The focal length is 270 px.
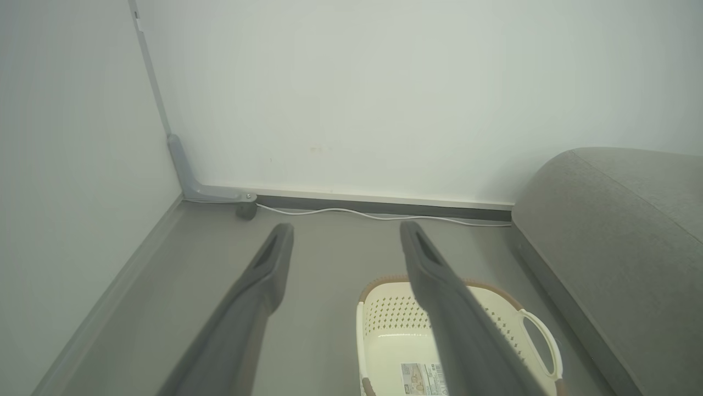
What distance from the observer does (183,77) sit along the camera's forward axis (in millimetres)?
614

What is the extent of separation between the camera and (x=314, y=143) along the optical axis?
739 millimetres

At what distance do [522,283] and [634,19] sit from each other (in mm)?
679

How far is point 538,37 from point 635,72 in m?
0.298

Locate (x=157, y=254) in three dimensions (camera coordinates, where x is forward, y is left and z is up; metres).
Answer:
(0.669, 0.512, -0.114)

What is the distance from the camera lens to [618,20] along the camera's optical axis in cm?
55.7

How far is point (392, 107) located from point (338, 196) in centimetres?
31.2

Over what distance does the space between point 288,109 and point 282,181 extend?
0.226m

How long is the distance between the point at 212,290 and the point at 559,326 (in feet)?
2.658

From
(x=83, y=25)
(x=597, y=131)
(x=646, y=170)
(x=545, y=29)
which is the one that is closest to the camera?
(x=83, y=25)

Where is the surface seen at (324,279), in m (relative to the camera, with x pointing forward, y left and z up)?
(0.658, 0.074, -0.170)

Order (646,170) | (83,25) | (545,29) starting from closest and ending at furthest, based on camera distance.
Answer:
(83,25) < (646,170) < (545,29)

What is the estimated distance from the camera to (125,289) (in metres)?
0.570

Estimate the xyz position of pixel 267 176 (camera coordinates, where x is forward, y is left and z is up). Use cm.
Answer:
(80.2, 26.6, 10.4)

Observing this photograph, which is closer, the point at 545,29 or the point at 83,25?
the point at 83,25

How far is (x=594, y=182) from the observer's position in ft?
1.711

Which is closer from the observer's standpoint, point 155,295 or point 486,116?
point 155,295

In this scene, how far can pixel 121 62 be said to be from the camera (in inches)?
19.54

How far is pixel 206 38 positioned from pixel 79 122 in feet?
1.017

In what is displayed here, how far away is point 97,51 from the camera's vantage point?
0.438 metres

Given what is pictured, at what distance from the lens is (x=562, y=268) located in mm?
562

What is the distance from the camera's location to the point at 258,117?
0.688 meters

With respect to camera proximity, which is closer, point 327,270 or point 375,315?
point 375,315
